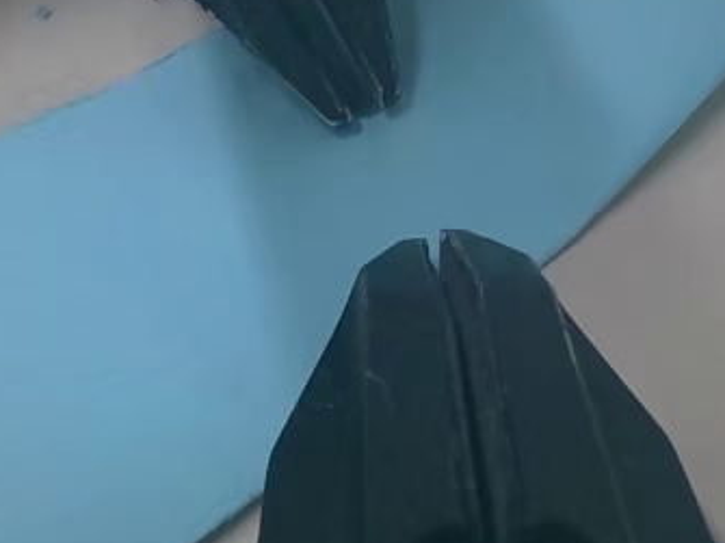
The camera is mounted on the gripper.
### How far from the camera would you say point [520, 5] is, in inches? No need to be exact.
About 5 inches.

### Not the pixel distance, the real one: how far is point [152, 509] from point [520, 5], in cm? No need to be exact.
About 8 centimetres.

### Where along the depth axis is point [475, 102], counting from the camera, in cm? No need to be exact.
About 11 centimetres.

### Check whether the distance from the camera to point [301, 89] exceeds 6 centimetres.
Yes.

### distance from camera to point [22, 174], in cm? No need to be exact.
About 13 centimetres.

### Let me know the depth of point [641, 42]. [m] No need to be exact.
About 0.11 metres.

